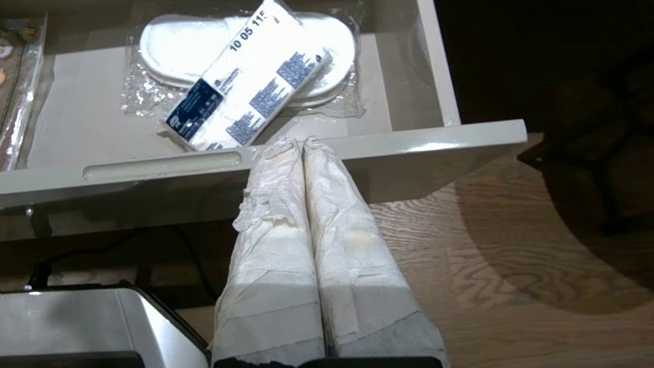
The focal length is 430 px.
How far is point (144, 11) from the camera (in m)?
0.537
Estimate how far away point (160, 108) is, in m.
0.533
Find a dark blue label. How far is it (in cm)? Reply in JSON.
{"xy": [201, 101], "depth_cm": 47.6}
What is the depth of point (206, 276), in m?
0.844
